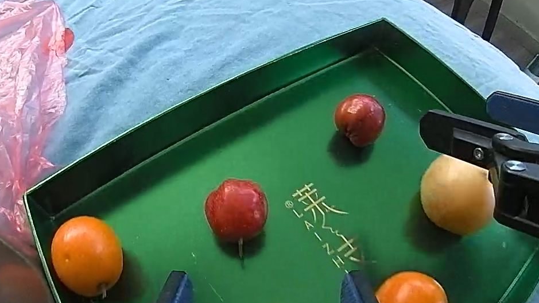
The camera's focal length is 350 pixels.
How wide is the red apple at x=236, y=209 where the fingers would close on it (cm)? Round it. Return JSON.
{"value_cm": 3}
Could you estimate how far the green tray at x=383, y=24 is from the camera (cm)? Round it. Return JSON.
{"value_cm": 26}
